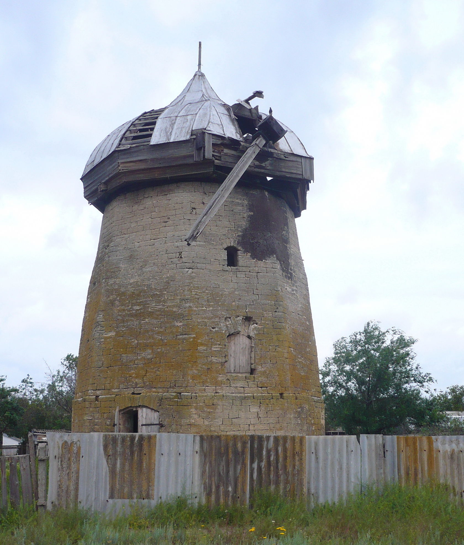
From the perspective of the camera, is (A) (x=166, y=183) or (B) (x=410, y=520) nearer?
(B) (x=410, y=520)

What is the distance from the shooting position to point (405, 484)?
790cm

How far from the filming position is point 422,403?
23.9m

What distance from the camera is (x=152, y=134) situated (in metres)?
13.7

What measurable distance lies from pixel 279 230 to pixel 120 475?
8074 mm

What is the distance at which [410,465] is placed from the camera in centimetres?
804

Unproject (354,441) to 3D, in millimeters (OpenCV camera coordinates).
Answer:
(1797, 2485, 8016)

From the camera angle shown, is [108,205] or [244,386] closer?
[244,386]

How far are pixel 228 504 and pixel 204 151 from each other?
8.19m

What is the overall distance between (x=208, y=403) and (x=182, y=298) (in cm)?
238

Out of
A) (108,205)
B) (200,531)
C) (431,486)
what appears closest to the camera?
(200,531)

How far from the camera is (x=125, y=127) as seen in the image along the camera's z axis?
14.6 metres

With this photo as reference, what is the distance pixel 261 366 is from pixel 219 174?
4.72 m

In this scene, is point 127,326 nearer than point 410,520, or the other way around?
point 410,520

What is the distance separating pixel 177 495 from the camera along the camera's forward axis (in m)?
7.44

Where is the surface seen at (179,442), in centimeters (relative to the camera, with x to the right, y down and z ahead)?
(-74, 239, 764)

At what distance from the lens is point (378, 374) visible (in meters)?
24.1

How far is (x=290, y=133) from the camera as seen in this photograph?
50.0 ft

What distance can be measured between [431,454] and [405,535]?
6.26 feet

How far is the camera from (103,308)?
43.0 feet

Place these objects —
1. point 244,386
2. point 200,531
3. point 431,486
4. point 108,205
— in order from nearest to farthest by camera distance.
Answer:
1. point 200,531
2. point 431,486
3. point 244,386
4. point 108,205

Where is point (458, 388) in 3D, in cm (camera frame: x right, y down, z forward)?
(1743, 896, 4203)

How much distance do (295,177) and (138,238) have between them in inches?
172
